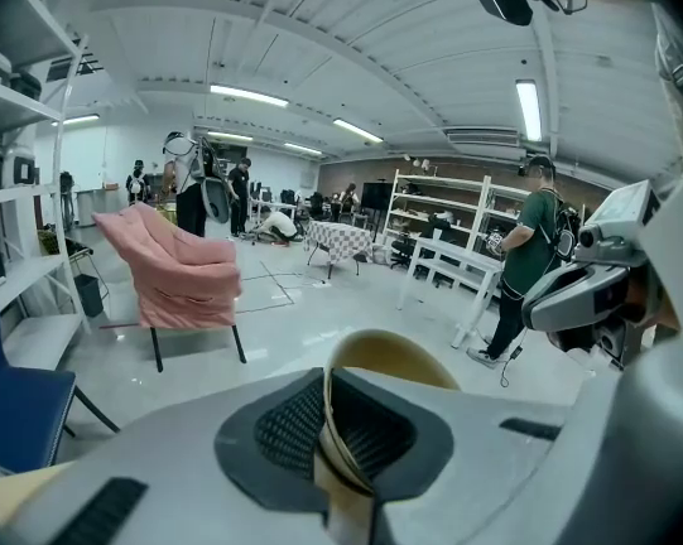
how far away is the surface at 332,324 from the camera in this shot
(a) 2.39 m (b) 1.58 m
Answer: (b)
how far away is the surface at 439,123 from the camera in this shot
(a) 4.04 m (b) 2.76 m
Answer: (b)
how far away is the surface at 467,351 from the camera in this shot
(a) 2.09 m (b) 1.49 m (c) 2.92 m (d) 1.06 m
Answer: (b)
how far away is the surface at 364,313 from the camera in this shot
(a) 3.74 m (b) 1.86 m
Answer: (b)
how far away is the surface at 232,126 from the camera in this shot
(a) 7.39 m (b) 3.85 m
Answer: (b)
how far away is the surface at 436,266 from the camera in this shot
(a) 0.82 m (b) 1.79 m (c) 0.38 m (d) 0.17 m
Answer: (b)
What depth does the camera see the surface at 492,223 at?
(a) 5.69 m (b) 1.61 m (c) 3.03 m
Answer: (c)
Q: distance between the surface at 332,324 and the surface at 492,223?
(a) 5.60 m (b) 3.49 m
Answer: (b)
